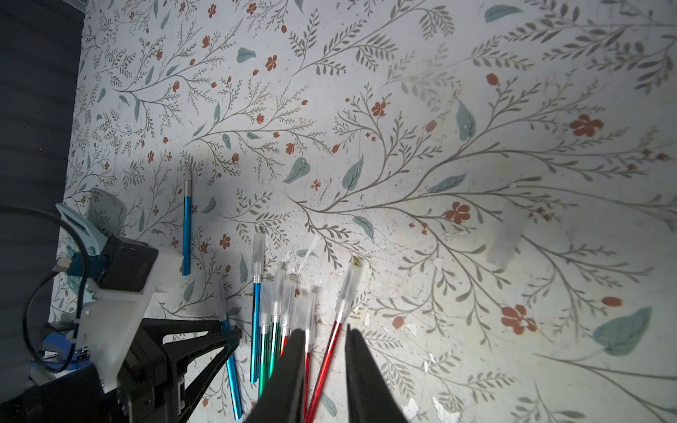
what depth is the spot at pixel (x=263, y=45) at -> about 27.8 cm
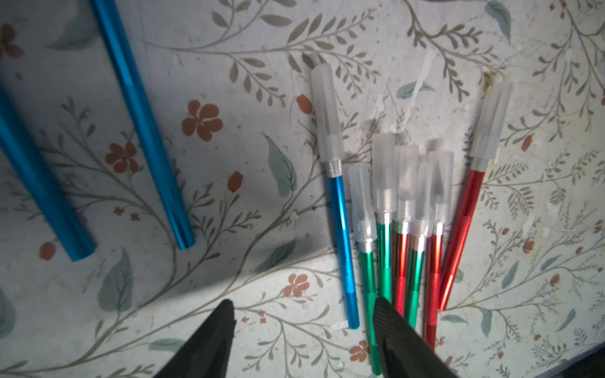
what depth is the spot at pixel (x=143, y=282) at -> about 10.3 cm
